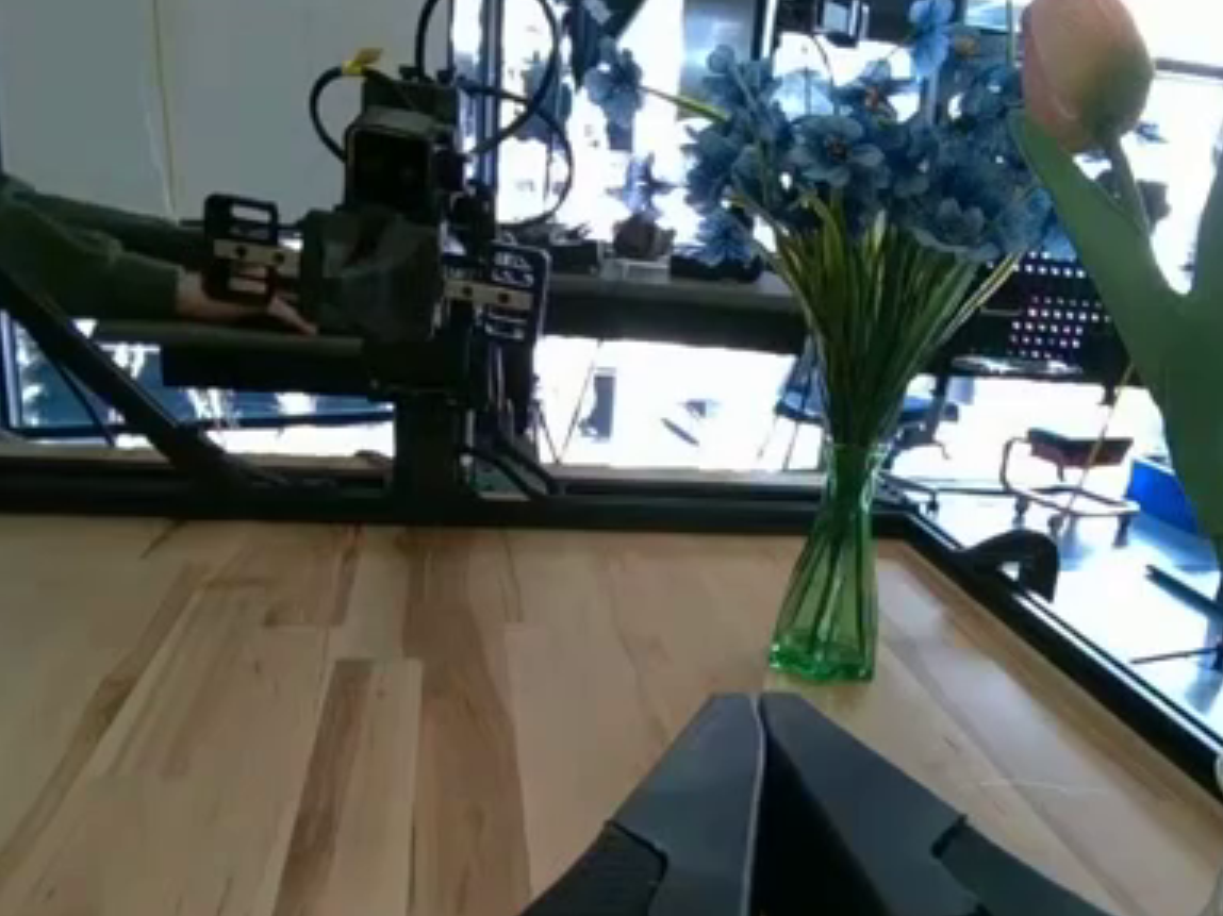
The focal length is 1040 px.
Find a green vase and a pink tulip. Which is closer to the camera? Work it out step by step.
Green vase: pixel (822, 649), depth ≈ 56.8 cm
Pink tulip: pixel (1084, 46), depth ≈ 25.4 cm
Comparison: 25.4 < 56.8
Closer: pink tulip
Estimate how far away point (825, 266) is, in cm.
48.9
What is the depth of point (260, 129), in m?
2.752
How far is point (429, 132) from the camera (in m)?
0.552
